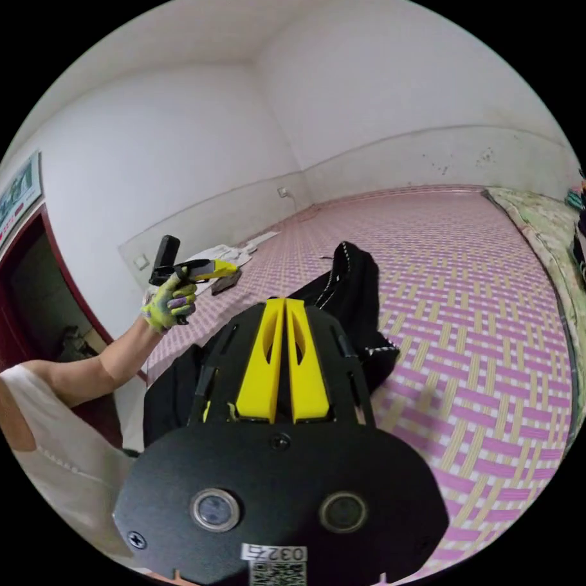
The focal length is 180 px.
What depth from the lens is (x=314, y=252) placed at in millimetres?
755

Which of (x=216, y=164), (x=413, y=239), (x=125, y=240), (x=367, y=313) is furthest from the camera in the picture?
(x=216, y=164)

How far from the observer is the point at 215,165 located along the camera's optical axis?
4.046ft

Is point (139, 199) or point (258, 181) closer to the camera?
point (139, 199)

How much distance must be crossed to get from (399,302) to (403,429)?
0.238 meters

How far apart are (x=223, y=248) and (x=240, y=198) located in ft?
2.129

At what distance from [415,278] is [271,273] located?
511mm

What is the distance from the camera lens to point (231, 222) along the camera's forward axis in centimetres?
143.8

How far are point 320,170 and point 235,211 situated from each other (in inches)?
38.89

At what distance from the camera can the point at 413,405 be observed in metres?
0.165

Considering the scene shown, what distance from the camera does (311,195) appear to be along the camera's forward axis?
1923 millimetres

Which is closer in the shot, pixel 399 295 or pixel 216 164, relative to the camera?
pixel 399 295

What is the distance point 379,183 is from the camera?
134.1 centimetres

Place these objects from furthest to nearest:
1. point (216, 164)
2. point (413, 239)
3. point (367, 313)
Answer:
point (216, 164), point (413, 239), point (367, 313)

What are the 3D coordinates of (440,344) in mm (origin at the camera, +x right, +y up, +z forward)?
(223, -74, 213)

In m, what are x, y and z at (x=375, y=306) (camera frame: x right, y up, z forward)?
(0.157, -0.024, 0.326)

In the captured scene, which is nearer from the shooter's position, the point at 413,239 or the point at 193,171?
the point at 413,239

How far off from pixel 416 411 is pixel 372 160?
1751 mm

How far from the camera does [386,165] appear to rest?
118.7 cm

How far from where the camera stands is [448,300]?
270 mm

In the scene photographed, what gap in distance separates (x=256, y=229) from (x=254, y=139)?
3.051ft

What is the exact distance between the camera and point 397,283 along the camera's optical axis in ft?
1.238

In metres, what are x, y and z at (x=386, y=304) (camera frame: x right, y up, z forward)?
(0.188, -0.021, 0.336)
